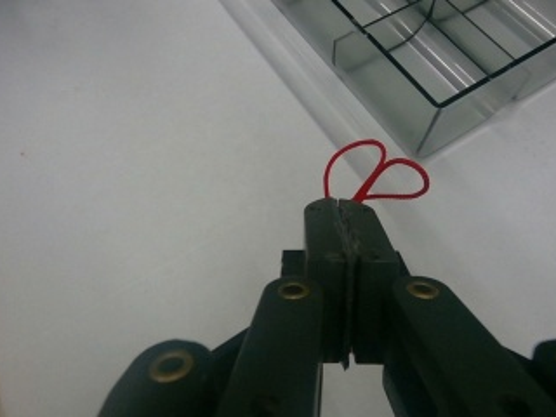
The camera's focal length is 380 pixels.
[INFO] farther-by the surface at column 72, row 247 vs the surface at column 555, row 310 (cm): 2.6
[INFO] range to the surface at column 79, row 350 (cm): 15.0
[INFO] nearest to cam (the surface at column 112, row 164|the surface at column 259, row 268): surface at column 259, row 268
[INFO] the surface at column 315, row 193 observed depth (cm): 16.8
